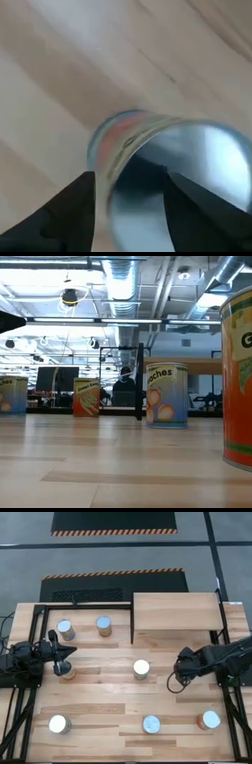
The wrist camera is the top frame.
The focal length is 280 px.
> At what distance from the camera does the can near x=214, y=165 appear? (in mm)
121 mm.
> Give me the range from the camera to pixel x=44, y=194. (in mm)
191 mm.
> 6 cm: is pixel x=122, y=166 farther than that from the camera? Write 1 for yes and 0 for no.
1
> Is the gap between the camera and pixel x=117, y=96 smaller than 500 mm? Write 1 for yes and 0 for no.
1
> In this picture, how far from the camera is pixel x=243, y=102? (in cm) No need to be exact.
22 cm.
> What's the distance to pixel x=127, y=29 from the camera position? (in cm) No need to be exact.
19 cm.
